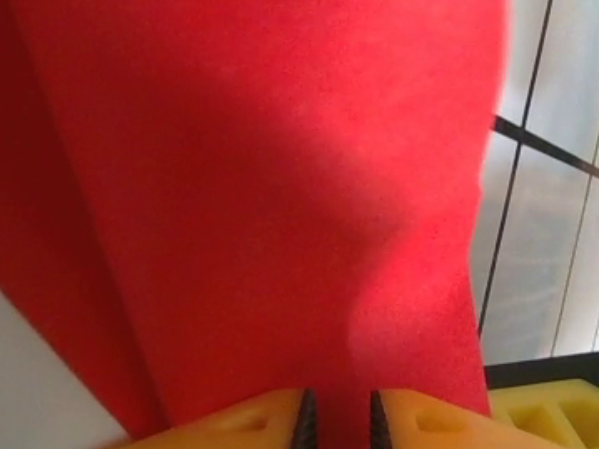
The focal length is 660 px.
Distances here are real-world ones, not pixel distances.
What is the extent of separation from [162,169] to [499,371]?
88 millimetres

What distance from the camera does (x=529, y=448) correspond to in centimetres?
7.3

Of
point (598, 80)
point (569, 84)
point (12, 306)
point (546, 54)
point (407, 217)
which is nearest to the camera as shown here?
point (12, 306)

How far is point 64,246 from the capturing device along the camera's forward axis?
0.07 metres

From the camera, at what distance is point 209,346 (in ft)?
0.27

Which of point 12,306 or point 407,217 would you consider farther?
point 407,217

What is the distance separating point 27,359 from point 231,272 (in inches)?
0.94

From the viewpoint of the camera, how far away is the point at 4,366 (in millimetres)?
65

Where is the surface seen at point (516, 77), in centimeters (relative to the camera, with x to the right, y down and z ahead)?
(5.5, -3.7, 16.3)

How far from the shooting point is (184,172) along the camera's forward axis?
7.2cm

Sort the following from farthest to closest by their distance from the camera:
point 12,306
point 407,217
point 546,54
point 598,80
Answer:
point 598,80, point 546,54, point 407,217, point 12,306

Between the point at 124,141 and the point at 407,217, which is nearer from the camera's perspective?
the point at 124,141

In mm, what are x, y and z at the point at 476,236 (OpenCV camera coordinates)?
(44, 3, 163)

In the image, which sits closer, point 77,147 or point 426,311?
point 77,147

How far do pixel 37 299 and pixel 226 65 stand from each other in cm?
3.0

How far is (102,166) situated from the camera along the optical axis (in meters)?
0.07

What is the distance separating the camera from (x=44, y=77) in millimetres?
61

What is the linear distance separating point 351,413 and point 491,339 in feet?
0.35

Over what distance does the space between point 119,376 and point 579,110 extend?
19.6cm

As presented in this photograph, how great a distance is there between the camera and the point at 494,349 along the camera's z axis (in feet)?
0.65

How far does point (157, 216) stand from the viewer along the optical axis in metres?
0.07

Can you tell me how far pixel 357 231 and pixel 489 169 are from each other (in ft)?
0.28

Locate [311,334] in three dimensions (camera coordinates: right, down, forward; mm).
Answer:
(2, 15, 89)
